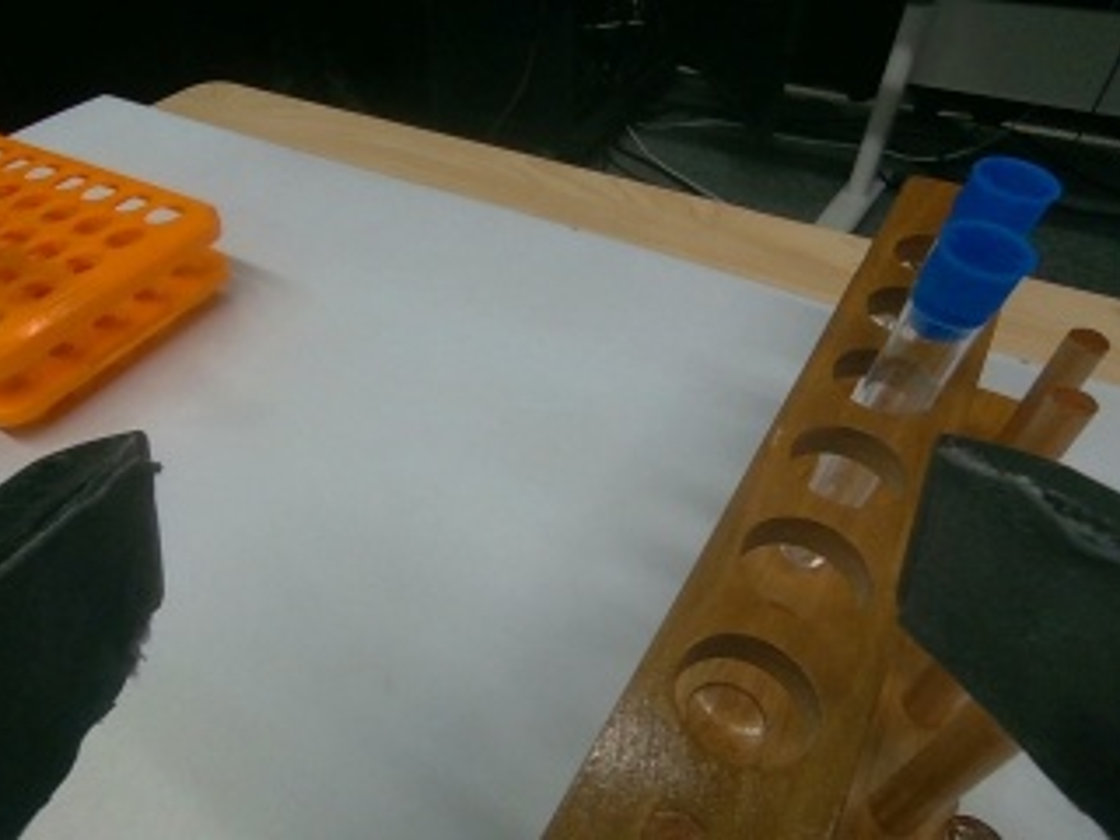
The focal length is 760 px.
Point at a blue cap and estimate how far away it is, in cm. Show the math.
Position in the image: (978, 260)
Edge pixels: (932, 252), (996, 306)
Apparent size = √((996 - 932)² + (306 - 252)²) = 84 px
Physical size ≈ 1.5 cm
Depth = focal length · physical size / apparent size = 760 · 1.5 / 84 = 13.6 cm
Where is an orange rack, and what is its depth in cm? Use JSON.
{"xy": [99, 260], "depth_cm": 30.8}
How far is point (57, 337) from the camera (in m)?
0.286
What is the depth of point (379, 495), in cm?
27.0
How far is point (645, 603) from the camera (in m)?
0.232
